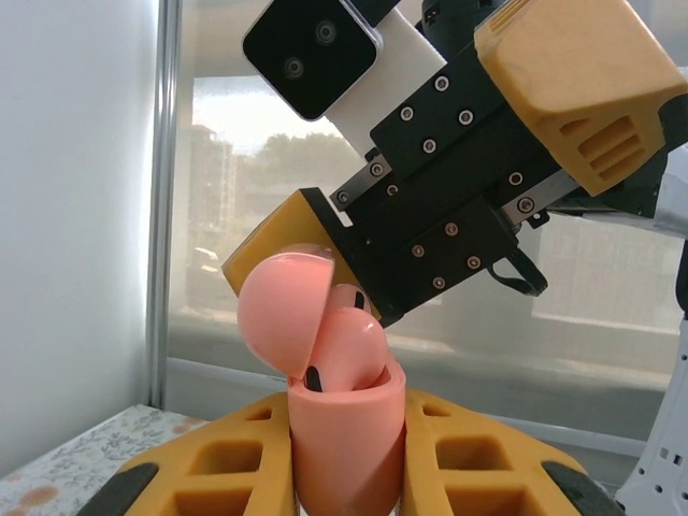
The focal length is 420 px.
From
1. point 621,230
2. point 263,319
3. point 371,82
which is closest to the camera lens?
point 263,319

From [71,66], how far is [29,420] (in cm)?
55.5

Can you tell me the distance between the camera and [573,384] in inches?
28.54

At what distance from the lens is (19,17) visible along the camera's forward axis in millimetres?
578

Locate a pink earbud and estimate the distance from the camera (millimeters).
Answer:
[349, 344], 73 millimeters

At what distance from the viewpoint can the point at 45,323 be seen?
65.8cm

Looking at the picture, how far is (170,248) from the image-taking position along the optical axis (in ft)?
2.821

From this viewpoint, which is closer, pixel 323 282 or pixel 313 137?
pixel 323 282

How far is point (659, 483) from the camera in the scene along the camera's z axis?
1.170ft

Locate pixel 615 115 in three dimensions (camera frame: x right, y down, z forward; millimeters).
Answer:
(52, -27, 79)

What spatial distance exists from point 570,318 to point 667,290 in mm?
153

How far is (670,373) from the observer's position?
692 millimetres

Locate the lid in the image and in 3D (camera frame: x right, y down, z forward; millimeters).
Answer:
(282,306), at (-9, 8, 68)

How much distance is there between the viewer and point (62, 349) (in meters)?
0.690

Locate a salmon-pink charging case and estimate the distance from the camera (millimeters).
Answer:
[344, 452], 66 millimeters

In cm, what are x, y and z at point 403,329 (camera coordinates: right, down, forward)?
(12.0, 13.3, 79.0)

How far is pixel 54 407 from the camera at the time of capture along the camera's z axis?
68.6 cm

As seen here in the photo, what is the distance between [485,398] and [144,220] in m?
0.731

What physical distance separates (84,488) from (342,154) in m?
0.656

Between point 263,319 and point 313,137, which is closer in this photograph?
point 263,319
